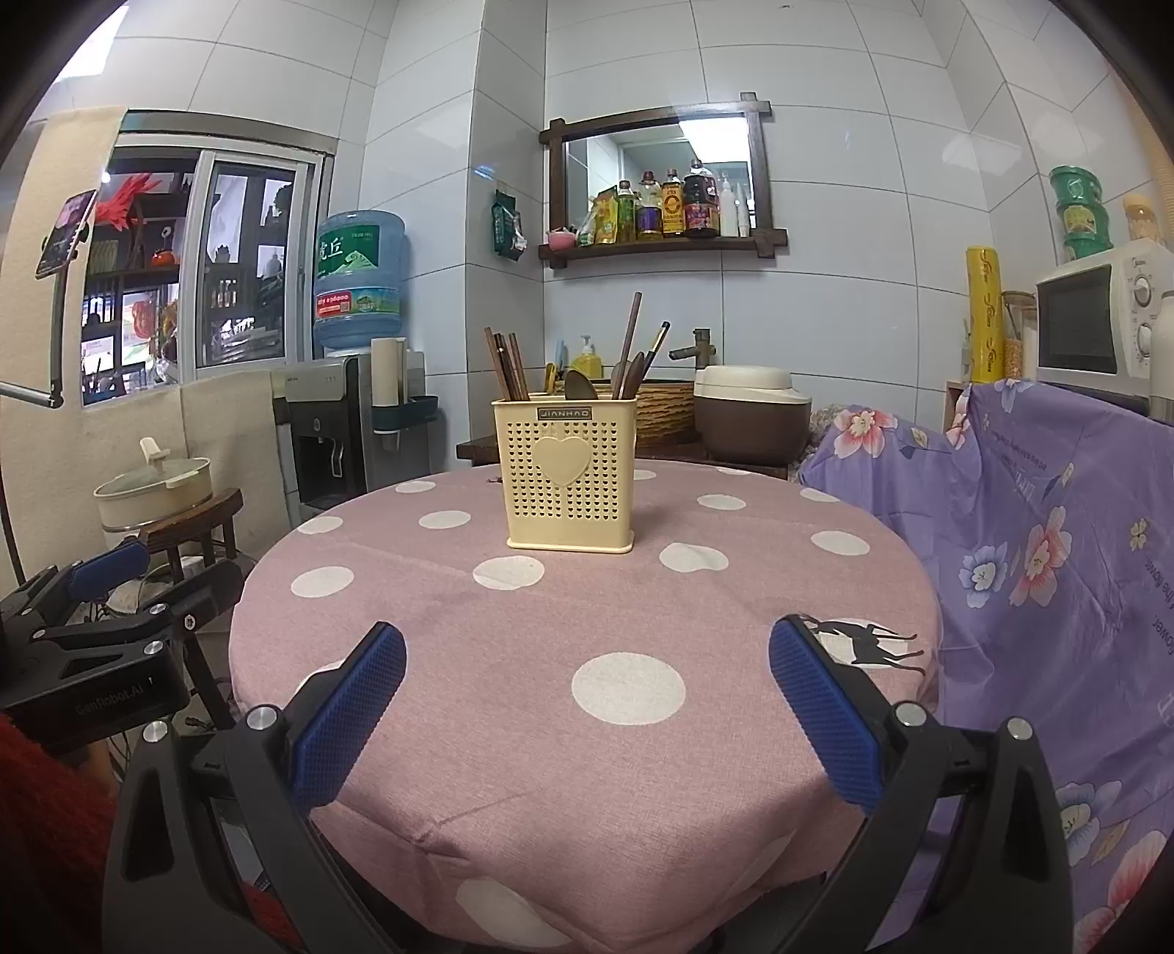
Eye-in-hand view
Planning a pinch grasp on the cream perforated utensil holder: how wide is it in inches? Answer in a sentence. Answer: The physical width of the cream perforated utensil holder comes out to 5.2 in.
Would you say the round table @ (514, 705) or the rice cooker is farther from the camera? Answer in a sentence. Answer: From the camera's viewpoint, the farther of the round table and the rice cooker is the rice cooker.
